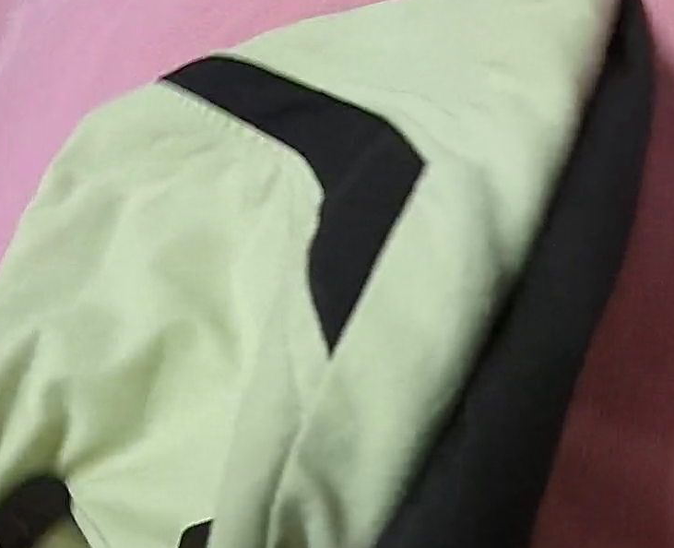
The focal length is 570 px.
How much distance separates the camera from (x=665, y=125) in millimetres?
166

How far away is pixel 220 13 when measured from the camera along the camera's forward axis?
35.5 centimetres

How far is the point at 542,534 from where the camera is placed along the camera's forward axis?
153 mm

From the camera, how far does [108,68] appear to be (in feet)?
1.49

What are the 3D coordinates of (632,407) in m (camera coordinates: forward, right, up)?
(0.151, 0.090, -0.038)

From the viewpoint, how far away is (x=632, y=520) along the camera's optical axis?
14.0cm

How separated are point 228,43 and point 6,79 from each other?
2.023ft

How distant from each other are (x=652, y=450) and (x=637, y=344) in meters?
0.03

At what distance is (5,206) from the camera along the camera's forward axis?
1.800 ft

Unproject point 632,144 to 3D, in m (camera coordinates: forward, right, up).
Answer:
(0.119, 0.070, 0.032)

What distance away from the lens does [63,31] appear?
0.60m

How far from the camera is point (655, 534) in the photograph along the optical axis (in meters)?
0.14

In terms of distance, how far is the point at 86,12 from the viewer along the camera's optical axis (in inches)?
22.25

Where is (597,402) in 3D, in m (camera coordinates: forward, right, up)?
(0.157, 0.080, -0.037)
